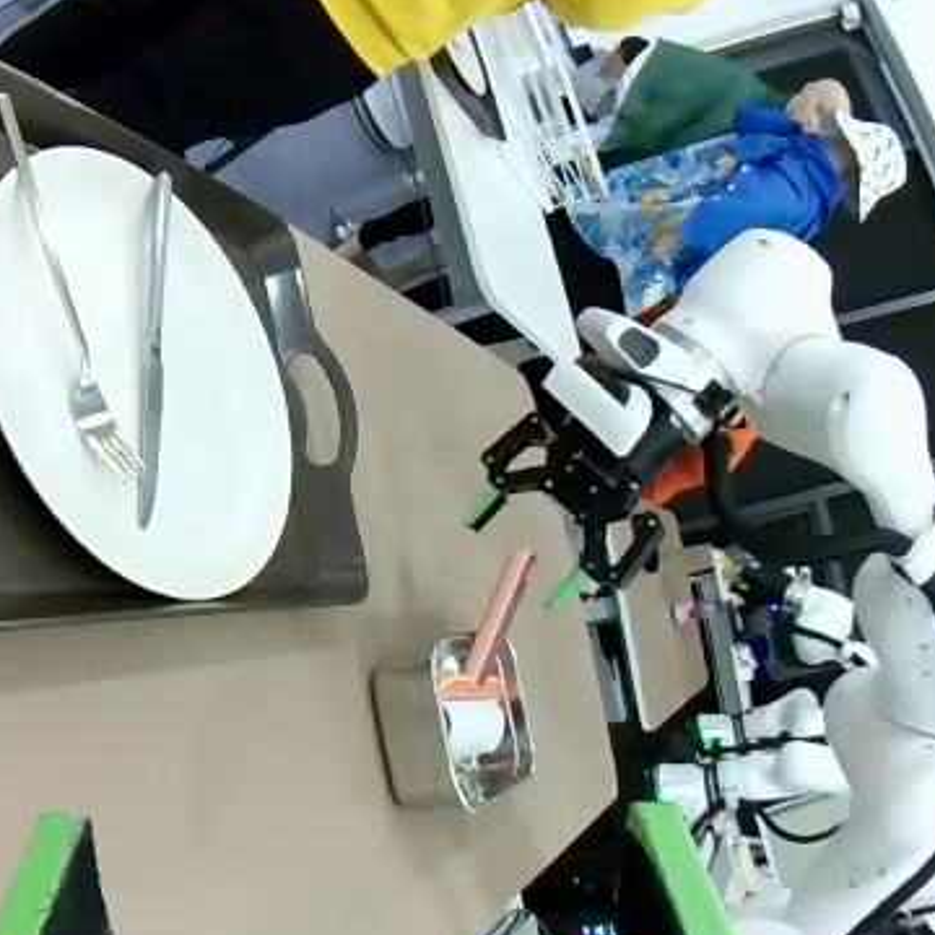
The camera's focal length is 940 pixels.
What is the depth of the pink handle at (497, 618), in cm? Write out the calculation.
Actual size ≈ 10.7 cm
Edge pixels: (472, 680), (526, 551)
Size in the image = sqrt((526 - 472)^2 + (680 - 551)^2) = 140 px
Depth = focal length * actual size / size in the image = 940 * 10.7 / 140 = 71.8 cm
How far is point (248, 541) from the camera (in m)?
0.53
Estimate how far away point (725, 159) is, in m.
1.90
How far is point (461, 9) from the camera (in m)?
0.99
